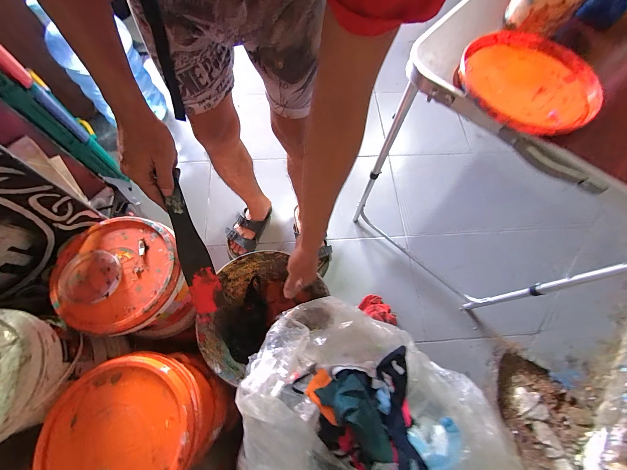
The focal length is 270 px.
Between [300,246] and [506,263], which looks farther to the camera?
[506,263]

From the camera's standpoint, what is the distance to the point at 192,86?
0.53m

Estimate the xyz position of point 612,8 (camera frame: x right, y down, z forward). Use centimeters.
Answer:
(56.1, -42.5, 50.3)

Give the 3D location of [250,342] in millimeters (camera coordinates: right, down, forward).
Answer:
(-177, 302, 753)

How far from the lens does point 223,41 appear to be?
48.4 centimetres

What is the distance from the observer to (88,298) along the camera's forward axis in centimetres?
47.9

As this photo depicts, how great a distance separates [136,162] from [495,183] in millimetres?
1348

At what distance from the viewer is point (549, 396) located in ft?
2.97

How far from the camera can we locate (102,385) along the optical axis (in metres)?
0.42

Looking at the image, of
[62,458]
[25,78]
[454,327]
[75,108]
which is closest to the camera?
[62,458]

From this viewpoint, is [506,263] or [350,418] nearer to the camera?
[350,418]

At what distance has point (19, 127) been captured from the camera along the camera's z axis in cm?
71.7

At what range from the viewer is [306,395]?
0.53 metres

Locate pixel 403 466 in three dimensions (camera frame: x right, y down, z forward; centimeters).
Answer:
(15.5, 39.8, 46.2)

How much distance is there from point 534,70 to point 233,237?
0.93 m

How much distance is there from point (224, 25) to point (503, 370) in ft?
4.19

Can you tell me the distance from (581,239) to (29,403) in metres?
1.62

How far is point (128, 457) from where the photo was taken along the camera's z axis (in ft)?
1.28

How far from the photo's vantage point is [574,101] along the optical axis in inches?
17.10

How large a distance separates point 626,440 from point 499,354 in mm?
326

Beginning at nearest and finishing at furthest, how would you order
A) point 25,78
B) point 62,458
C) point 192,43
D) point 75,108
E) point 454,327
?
point 62,458
point 192,43
point 25,78
point 454,327
point 75,108

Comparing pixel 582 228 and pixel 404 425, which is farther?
pixel 582 228

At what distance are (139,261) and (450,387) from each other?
757mm
